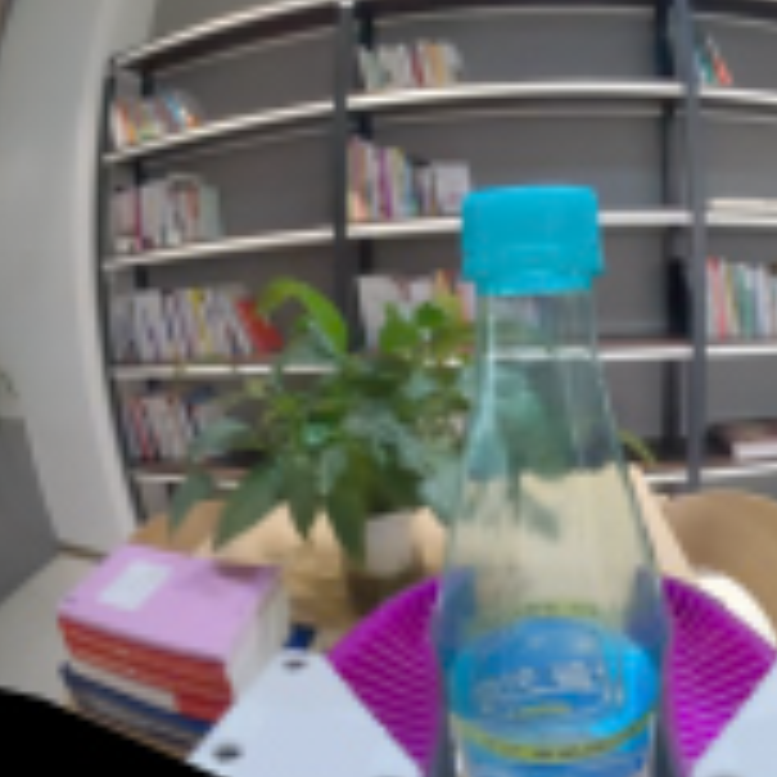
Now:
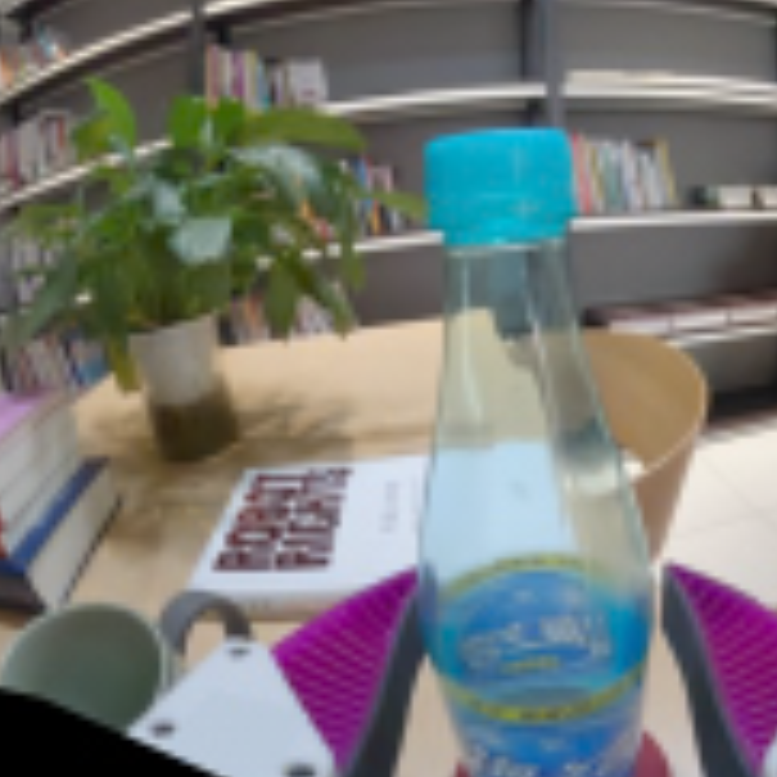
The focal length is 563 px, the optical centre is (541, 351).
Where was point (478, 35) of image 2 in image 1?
[621, 150]
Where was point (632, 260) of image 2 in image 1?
[757, 379]
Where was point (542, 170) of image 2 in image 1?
moved
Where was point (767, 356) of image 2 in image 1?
out of view
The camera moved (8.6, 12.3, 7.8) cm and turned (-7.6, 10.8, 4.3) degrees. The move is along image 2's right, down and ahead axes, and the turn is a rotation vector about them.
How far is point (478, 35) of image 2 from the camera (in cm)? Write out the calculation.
In image 1: (621, 150)
Lens distortion: too large to triangulate
Depth ≈ 169.6 cm
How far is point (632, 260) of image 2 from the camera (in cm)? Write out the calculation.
In image 1: (757, 379)
Lens distortion: too large to triangulate
Depth ≈ 208.0 cm
